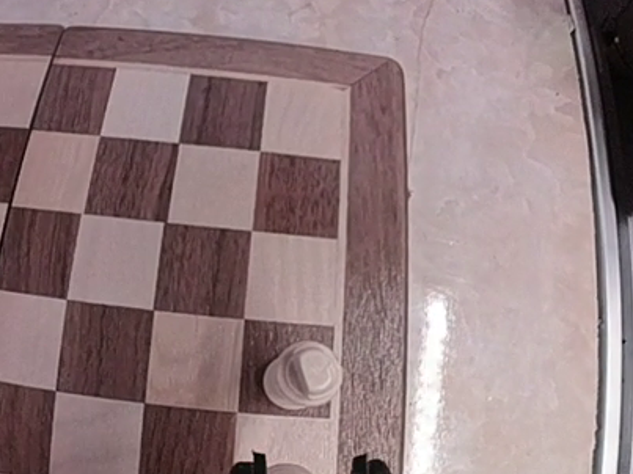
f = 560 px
1. The point at (522, 38) is how far from the camera? Measure in cm. Tell me briefly.
About 27.5 centimeters.
2. The point at (204, 433) is how far from the camera? Measure in cm. Tell me briefly.
About 16.6 centimeters.
3. The point at (102, 314) is how far from the camera? Measure in cm. Tell me briefly.
About 17.2 centimeters.
4. The point at (248, 253) is how far from the camera? Measure in cm. Tell me briefly.
About 18.7 centimeters.
5. The point at (594, 269) is how far from the camera? Measure in cm. Tell me briefly.
About 23.6 centimeters.
6. The point at (442, 5) is how far from the camera? Measure in cm. Tell me briefly.
About 27.2 centimeters.
